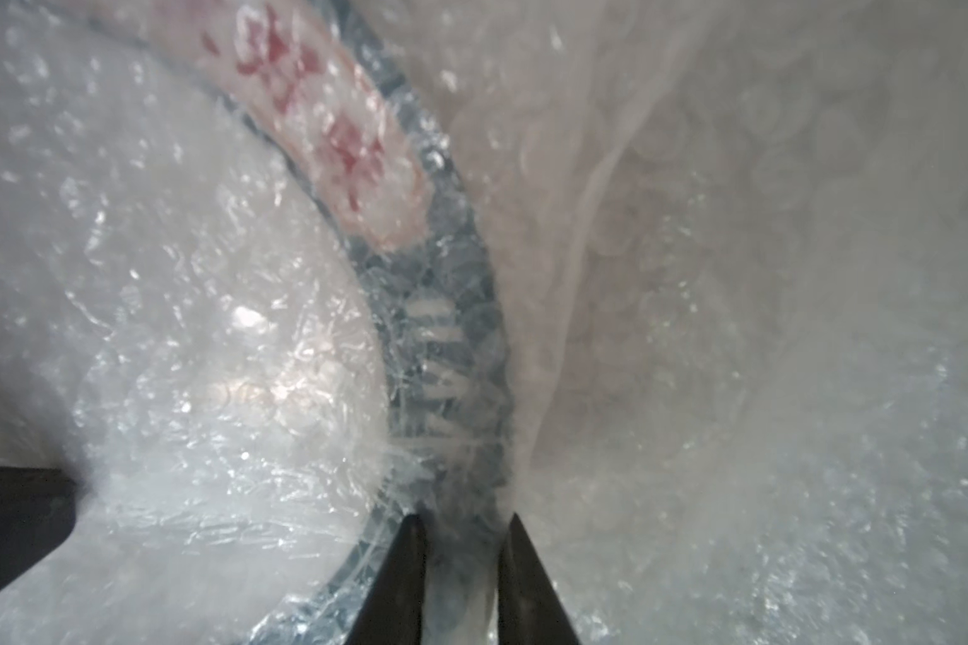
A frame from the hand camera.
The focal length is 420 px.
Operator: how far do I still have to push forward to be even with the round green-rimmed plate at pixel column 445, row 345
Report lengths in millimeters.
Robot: 19
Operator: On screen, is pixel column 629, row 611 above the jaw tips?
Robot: no
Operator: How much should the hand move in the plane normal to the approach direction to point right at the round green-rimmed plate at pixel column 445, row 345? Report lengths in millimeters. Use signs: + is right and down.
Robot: (-5, -31)
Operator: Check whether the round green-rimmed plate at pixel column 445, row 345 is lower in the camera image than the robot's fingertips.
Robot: no
